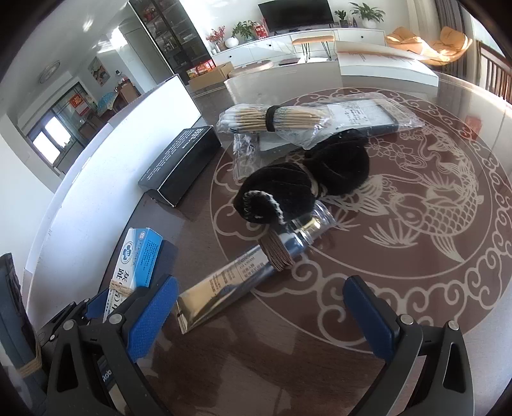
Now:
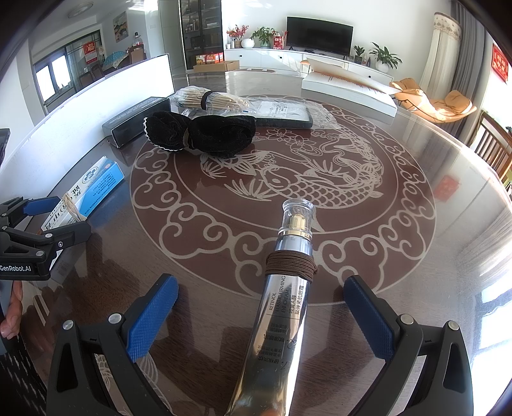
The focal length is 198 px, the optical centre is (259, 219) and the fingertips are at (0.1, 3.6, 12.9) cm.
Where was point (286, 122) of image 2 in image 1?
[375, 129]
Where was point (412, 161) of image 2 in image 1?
[481, 142]
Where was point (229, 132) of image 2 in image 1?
[359, 162]
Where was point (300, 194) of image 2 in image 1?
[435, 225]
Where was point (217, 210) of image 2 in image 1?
[375, 275]
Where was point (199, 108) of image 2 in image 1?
[262, 130]
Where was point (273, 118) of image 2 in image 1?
[361, 127]
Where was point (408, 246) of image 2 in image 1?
[509, 245]
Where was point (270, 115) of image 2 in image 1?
[353, 123]
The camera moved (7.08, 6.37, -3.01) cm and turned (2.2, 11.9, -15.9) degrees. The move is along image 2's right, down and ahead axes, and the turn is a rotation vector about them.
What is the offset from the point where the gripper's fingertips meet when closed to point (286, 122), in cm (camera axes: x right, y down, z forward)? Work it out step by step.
Match in image 1: (375, 129)
Lens distortion: too large to triangulate
Depth by eye ≈ 21.9 cm
Right of the camera ≈ 3.3 cm
Down from the camera ≈ -11.9 cm
Offset = (right, down, depth) - fingertips = (3.3, -11.9, 21.9) - (0.1, 3.6, 12.9) = (3.2, -15.5, 9.0) cm
Between the fingers? no
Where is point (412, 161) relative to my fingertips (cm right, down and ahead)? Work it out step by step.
Match in image 1: (481, 142)
Lens distortion: too large to triangulate
Depth by eye ≈ 20.3 cm
Right of the camera ≈ 21.1 cm
Down from the camera ≈ -8.0 cm
Offset = (right, down, depth) - fingertips = (21.1, -8.0, 20.3) - (0.1, 3.6, 12.9) = (21.0, -11.6, 7.4) cm
Between the fingers? no
